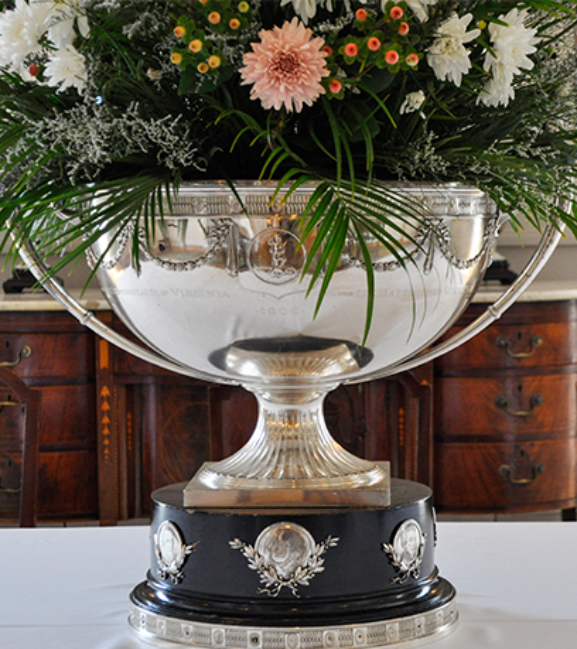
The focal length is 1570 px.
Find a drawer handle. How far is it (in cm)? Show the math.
Position in the image: (509, 347)
Endpoints: (497, 345), (540, 345)
Size in the image = 540 - 497 = 43 px
Actual size: about 10.5 cm
Depth = focal length * actual size / size in the image = 1570 * 10.5 / 43 = 383.4 cm
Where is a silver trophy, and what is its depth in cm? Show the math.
Position in the image: (277, 330)
Endpoints: (164, 355), (490, 256)
Size in the image = sqrt((490 - 164)^2 + (355 - 256)^2) = 341 px
Actual size: about 31.6 cm
Depth = focal length * actual size / size in the image = 1570 * 31.6 / 341 = 145.5 cm
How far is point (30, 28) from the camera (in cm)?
144.1
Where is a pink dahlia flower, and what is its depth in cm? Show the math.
Position in the image: (286, 67)
Endpoints: (270, 108), (300, 23)
Size in the image = sqrt((300 - 270)^2 + (108 - 23)^2) = 90 px
Actual size: about 7.6 cm
Depth = focal length * actual size / size in the image = 1570 * 7.6 / 90 = 132.6 cm
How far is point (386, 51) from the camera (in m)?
1.350
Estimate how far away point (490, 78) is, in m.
1.462
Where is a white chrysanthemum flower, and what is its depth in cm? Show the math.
Position in the image: (506, 57)
Endpoints: (492, 105), (521, 12)
Size in the image = sqrt((521 - 492)^2 + (105 - 12)^2) = 97 px
Actual size: about 8.9 cm
Depth = focal length * actual size / size in the image = 1570 * 8.9 / 97 = 144.1 cm
